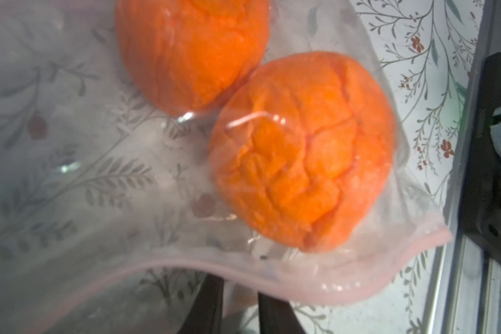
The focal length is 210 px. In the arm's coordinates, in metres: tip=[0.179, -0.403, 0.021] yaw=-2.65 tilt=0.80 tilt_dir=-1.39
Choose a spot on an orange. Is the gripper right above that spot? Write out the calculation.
Orange: pixel (303, 140)
Spot straight below the gripper: (235, 263)
Gap right in the picture ≈ 0.011 m
Gap up in the picture ≈ 0.046 m
Picture right, in the arm's axes = (cos(yaw), sin(yaw)) = (cos(-2.65), sin(-2.65)) = (-0.882, -0.472)
Picture up, in the arm's axes = (-sin(yaw), cos(yaw)) = (0.472, -0.882)
Move = gap right × picture right + gap up × picture up = 0.011 × (-0.882, -0.472) + 0.046 × (0.472, -0.882) = (0.012, -0.046) m
New position = tip + move = (0.179, -0.403) + (0.012, -0.046) = (0.191, -0.449) m
Length of the move = √(0.012² + (-0.046)²) = 0.048 m
Lined up (within 0.02 m)? 0.048 ≥ 0.02, so no
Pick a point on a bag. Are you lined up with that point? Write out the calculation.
Bag: pixel (84, 200)
Spot straight below the gripper: (235, 263)
Gap right in the picture ≈ -0.069 m
Gap up in the picture ≈ 0.028 m
Picture right, in the arm's axes = (cos(yaw), sin(yaw)) = (cos(-2.65), sin(-2.65)) = (-0.882, -0.472)
Picture up, in the arm's axes = (-sin(yaw), cos(yaw)) = (0.472, -0.882)
Move = gap right × picture right + gap up × picture up = -0.069 × (-0.882, -0.472) + 0.028 × (0.472, -0.882) = (0.074, 0.008) m
New position = tip + move = (0.179, -0.403) + (0.074, 0.008) = (0.253, -0.395) m
Length of the move = √(0.074² + 0.008²) = 0.074 m
Lined up (within 0.02 m)? 0.074 ≥ 0.02, so no
